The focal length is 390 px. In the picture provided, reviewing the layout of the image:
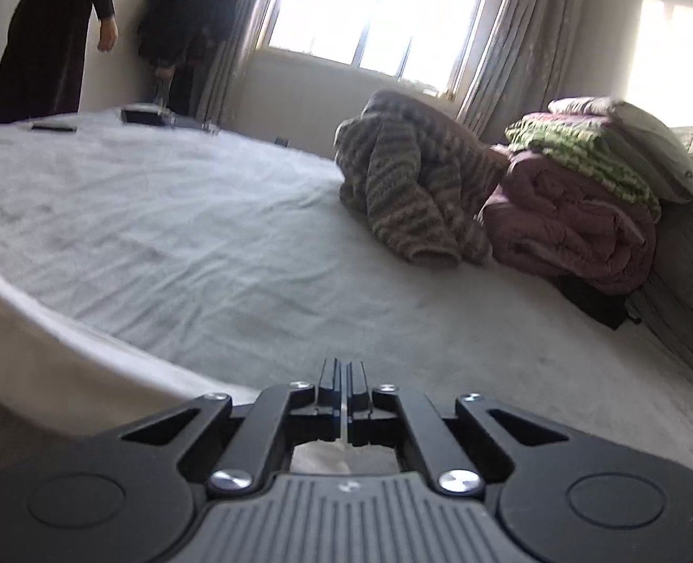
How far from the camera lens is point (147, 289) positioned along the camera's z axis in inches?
14.60

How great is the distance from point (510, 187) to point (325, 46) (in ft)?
6.690

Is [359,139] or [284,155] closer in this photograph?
[359,139]

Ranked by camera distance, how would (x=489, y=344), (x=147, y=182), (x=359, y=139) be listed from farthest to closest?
(x=359, y=139), (x=147, y=182), (x=489, y=344)

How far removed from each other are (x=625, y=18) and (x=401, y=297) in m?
2.135

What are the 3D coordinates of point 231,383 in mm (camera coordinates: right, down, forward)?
(-93, 82, 297)

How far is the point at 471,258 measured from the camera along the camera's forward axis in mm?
779

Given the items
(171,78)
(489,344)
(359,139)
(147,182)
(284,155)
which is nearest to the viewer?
(489,344)

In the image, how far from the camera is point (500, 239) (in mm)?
873

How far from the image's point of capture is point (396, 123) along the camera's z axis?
83.0 centimetres

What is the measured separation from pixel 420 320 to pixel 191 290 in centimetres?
28.1

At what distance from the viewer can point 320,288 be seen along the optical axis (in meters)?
0.494

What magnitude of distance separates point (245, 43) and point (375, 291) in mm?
2308

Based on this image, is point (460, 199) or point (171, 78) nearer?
point (460, 199)

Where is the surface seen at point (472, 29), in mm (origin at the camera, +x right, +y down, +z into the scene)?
(822, -1638, 2055)

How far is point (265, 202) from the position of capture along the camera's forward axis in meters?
0.741

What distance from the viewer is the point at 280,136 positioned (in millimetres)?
2435

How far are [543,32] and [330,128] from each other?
1.576 m

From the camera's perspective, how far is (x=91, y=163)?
679 mm

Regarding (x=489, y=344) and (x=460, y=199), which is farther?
(x=460, y=199)

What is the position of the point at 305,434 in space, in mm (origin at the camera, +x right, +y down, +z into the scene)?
(-11, 39, 95)

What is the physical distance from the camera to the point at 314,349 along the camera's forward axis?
0.376 meters

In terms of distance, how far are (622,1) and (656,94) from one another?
883 millimetres
